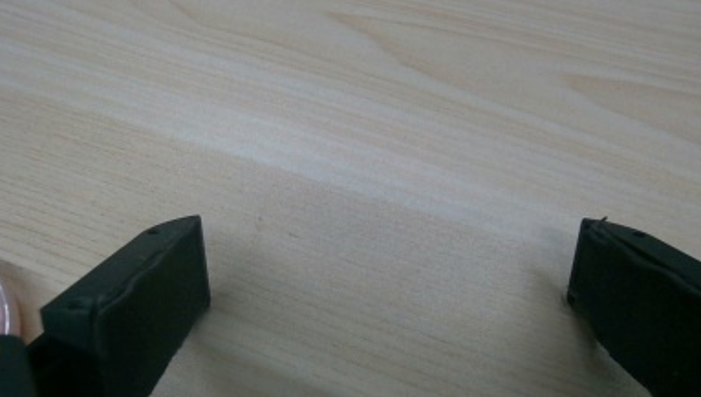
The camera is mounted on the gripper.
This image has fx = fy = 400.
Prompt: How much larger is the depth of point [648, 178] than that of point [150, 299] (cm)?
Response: approximately 5.1 centimetres

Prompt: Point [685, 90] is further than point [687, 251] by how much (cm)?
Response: approximately 2.8 centimetres

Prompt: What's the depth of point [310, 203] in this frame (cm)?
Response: approximately 11.1 centimetres

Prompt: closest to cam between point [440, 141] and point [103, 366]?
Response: point [103, 366]

